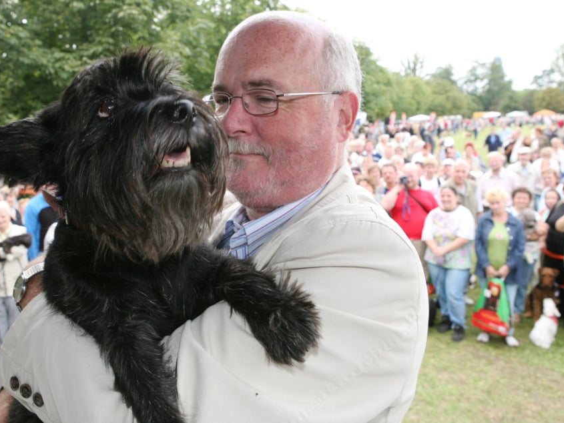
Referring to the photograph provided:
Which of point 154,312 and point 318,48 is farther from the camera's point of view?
point 318,48

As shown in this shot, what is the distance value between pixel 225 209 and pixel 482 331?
5.93 m

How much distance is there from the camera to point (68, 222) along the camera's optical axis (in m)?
1.84

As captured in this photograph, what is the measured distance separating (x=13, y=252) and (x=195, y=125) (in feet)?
18.4

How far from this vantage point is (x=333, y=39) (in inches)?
87.8

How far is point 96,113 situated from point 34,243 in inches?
229

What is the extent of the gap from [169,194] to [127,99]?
0.38 m

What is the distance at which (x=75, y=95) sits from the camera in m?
1.79

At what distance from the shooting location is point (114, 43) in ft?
45.1

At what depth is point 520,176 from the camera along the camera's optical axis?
10810 mm

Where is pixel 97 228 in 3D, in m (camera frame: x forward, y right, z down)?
(1.75, -0.66, 0.06)

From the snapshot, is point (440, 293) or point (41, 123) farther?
point (440, 293)

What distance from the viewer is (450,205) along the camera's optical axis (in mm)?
7252

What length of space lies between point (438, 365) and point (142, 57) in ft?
19.4

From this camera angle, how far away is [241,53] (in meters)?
2.16

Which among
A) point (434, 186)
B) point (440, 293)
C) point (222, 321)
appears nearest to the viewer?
point (222, 321)

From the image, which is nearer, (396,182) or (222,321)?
(222,321)

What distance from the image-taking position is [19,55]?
13.0 meters

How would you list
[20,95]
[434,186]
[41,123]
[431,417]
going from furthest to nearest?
[20,95] > [434,186] > [431,417] > [41,123]

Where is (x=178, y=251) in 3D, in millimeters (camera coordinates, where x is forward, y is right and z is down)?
(1921, -406, 158)

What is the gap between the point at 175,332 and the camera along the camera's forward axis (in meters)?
1.65

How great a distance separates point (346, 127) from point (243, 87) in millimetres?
547

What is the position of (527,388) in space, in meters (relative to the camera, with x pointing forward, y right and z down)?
(5.85, 2.92, 2.11)
